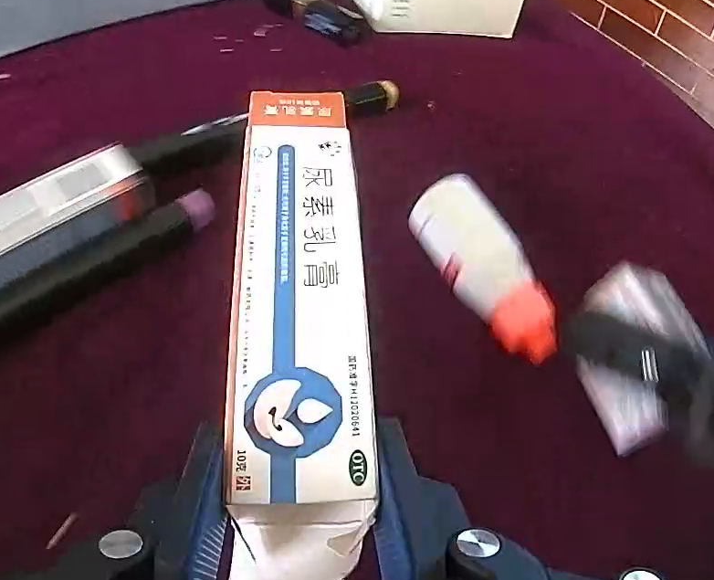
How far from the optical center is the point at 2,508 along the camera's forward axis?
0.136m

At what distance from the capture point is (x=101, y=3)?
0.933 feet

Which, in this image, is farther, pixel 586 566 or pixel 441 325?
pixel 441 325

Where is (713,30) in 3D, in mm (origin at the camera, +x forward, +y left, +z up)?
(667, -554, 389)

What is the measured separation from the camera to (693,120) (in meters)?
0.327

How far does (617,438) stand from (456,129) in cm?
16.7

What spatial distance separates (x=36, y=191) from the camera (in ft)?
0.582

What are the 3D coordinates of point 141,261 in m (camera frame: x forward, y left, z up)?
(0.196, 0.078, 0.011)

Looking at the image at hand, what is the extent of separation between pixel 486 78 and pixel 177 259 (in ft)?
0.698

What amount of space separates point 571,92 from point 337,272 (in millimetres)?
263

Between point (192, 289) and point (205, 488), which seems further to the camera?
point (192, 289)

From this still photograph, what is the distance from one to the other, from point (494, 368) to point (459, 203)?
0.195 feet

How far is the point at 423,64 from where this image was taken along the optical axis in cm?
30.9

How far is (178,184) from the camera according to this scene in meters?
0.218

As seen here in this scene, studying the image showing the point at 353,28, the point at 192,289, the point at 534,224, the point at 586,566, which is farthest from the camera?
the point at 353,28

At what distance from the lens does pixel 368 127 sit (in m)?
0.264

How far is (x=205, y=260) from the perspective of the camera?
7.96 inches

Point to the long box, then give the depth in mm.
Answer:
(301, 310), 119 mm
